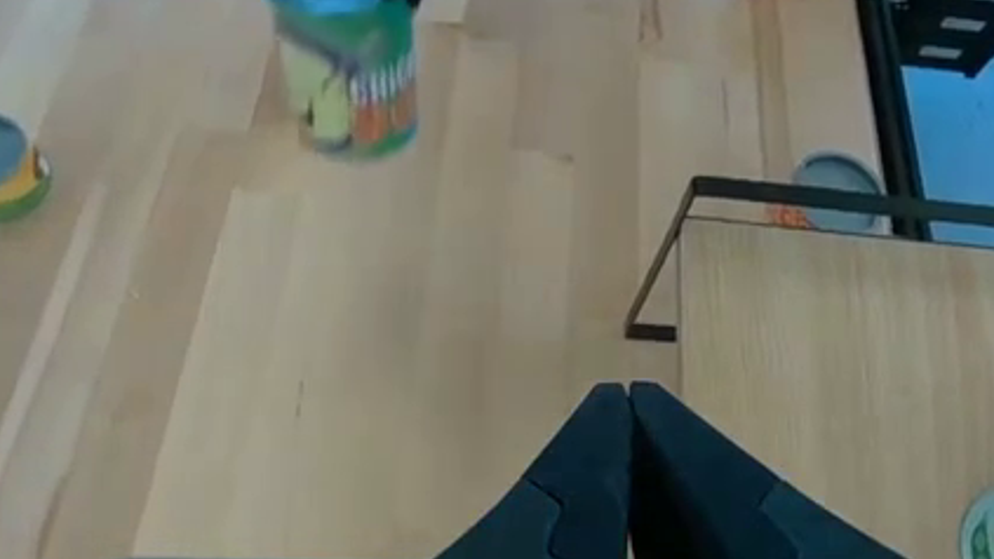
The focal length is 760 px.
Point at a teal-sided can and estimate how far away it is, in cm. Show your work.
Position in the image: (341, 24)
Opposite edges: (280, 62), (411, 35)
Size in the image = sqrt((411 - 280)^2 + (62 - 35)^2) = 134 px
True size: about 6.2 cm
Distance = focal length * true size / size in the image = 760 * 6.2 / 134 = 35.2 cm
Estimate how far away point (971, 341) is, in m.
0.357
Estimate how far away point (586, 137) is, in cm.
56.8
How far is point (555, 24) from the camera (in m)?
0.613
